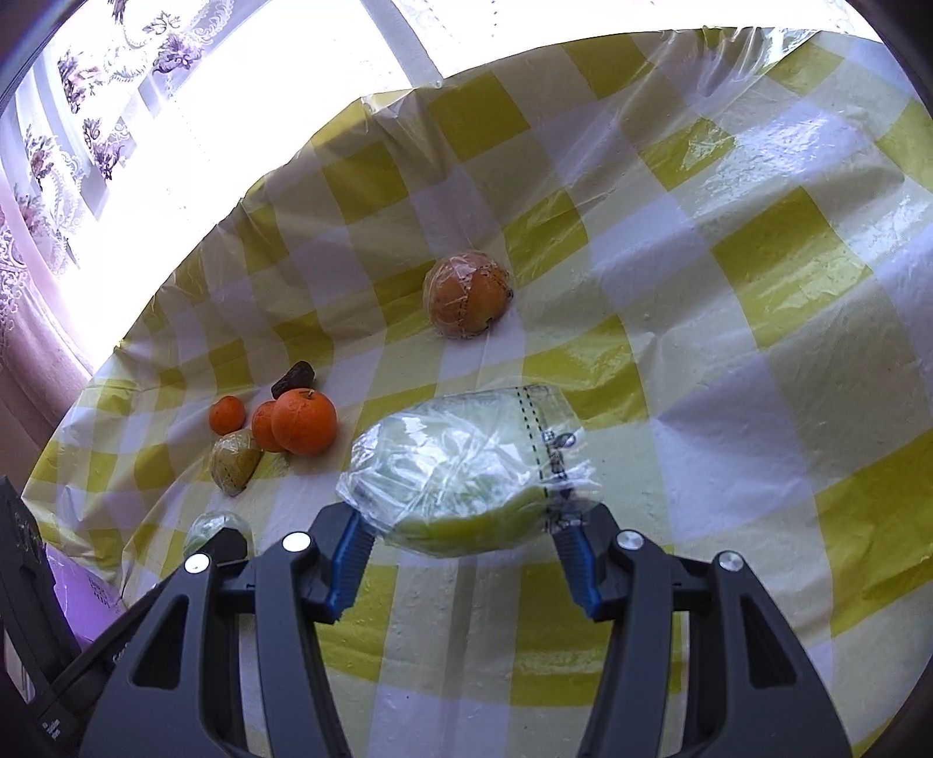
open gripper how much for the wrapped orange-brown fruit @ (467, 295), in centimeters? Best guess: 5.6 cm.
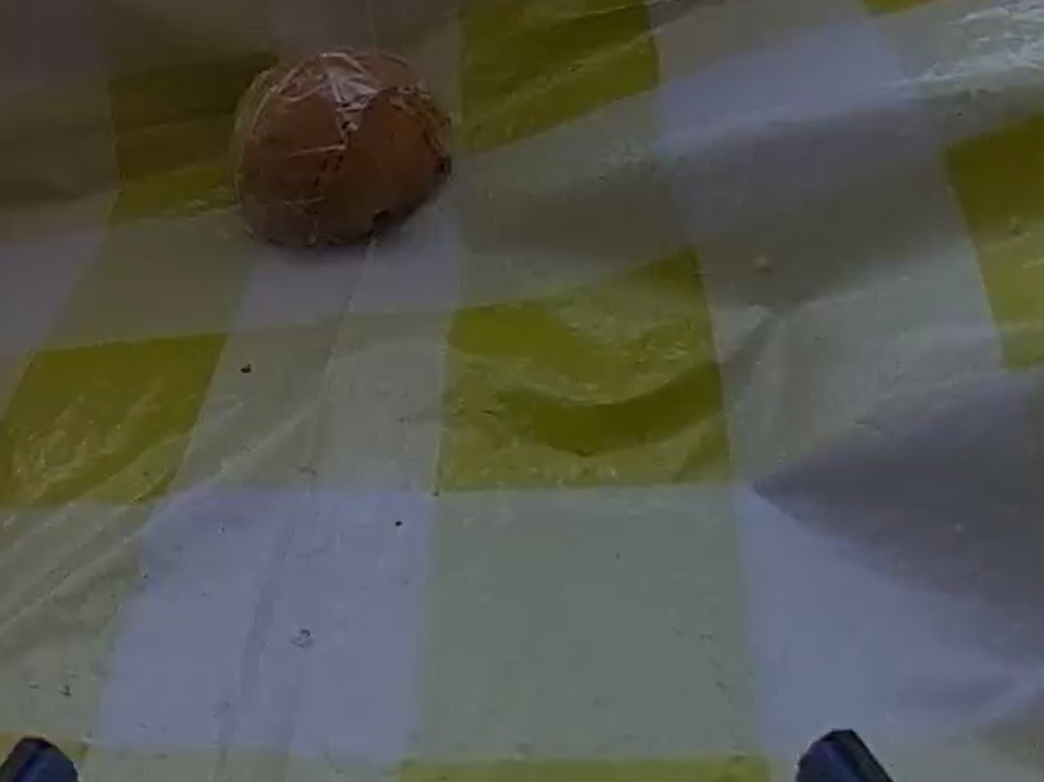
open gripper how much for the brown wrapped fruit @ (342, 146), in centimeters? Best guess: 5.7 cm.
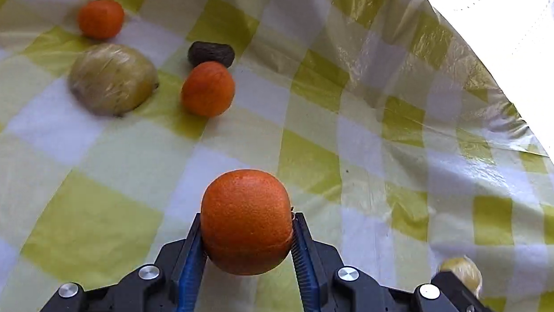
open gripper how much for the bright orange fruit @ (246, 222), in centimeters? Best guess: 3.5 cm.
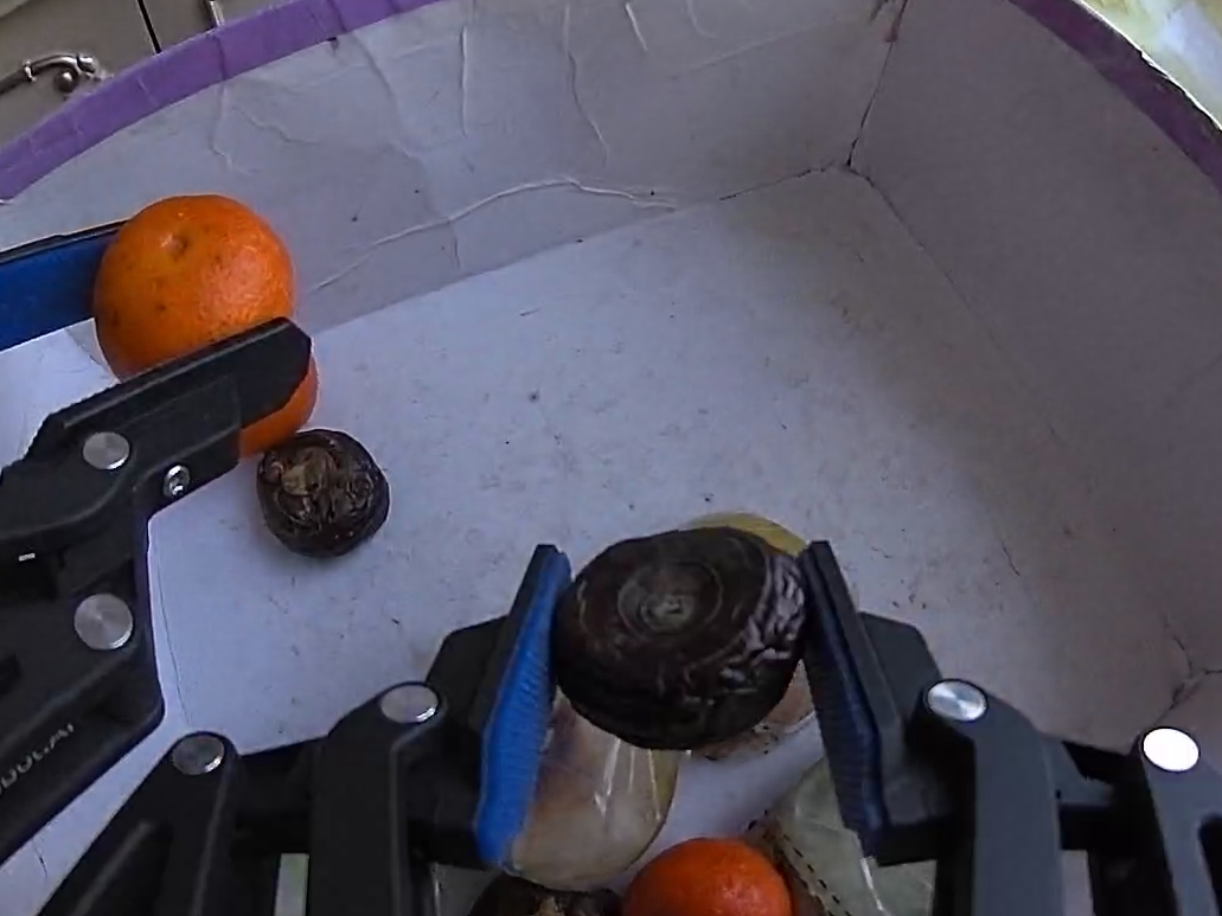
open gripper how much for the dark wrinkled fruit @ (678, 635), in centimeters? Best guess: 3.5 cm.
